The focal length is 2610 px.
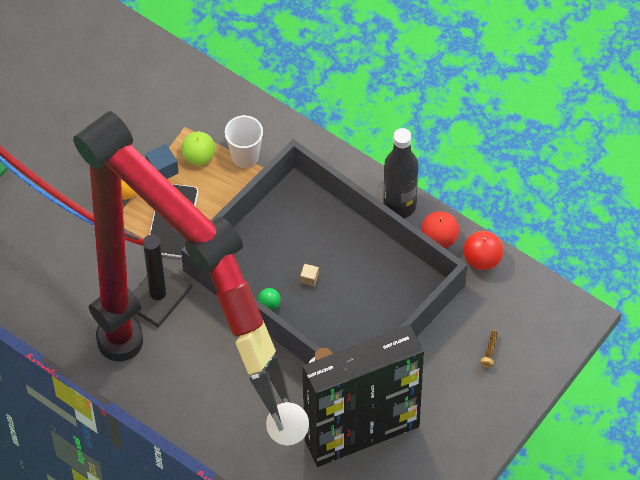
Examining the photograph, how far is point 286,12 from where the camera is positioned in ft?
19.223

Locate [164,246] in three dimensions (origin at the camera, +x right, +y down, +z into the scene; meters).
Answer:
(-0.276, 0.012, 4.632)

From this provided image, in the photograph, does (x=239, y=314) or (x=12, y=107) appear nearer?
(x=239, y=314)

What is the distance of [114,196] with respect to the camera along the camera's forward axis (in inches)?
158.92

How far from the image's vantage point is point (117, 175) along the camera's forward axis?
3.989 m

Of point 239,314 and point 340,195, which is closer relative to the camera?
point 239,314

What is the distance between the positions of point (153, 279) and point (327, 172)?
1.241 ft

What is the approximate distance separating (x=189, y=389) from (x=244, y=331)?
503mm

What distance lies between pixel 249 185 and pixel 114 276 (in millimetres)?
428

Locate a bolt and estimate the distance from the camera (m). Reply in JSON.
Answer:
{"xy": [489, 352], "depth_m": 4.511}

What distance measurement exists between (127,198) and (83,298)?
206mm

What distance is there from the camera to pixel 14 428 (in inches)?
186.32

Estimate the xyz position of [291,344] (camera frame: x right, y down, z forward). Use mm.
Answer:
(-49, 181, 4505)

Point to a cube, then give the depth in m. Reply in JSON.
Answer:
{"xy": [309, 274], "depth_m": 4.577}

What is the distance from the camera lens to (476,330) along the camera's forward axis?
14.936 ft

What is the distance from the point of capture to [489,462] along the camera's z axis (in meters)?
4.426

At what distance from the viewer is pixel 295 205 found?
4678 millimetres

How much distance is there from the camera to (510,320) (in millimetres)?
4562
